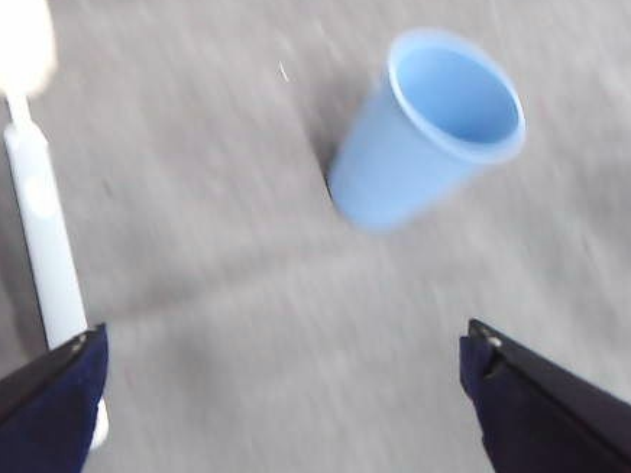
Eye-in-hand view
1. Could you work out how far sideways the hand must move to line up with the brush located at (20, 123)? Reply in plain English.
The lateral shift required before the jaws line up with the brush located at (20, 123) is 142 mm to the left.
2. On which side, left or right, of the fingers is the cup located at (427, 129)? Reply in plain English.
The lateral correction needed for the cup located at (427, 129) is to the right.
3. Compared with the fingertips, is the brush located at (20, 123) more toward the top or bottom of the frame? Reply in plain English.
The brush located at (20, 123) is nearer the top of the frame than the fingertips.
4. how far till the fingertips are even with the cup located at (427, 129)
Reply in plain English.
Moving straight along its axis, the tool tip reaches the level of the cup located at (427, 129) after 203 mm.
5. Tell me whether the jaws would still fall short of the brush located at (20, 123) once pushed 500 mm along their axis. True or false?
false
